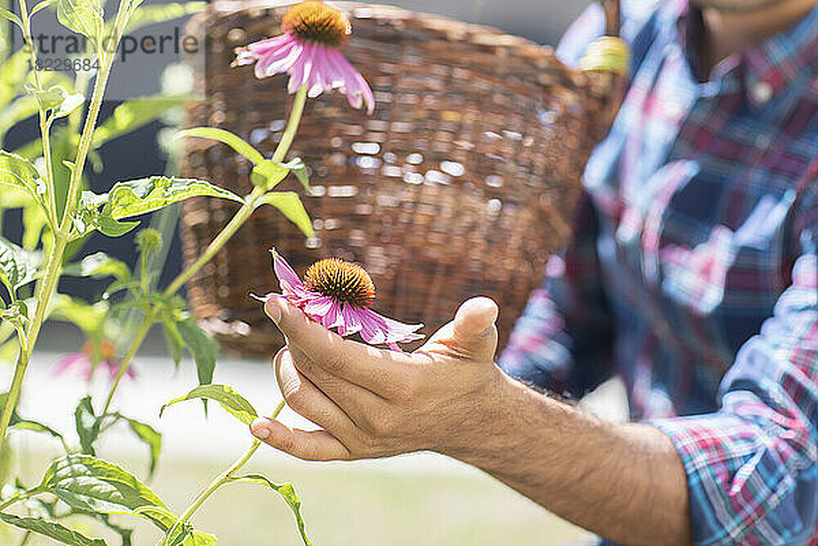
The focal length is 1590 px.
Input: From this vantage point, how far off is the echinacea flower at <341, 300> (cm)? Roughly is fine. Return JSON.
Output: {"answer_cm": 96}
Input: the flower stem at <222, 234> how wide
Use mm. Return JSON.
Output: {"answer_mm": 7}
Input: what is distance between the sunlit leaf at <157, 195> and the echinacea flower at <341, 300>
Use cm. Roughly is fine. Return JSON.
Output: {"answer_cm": 13}
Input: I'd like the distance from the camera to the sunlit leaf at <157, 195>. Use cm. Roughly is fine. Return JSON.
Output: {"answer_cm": 97}
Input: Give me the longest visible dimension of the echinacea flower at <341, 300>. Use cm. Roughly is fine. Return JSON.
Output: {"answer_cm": 10}
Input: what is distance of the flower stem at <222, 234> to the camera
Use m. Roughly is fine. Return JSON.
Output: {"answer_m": 1.07}
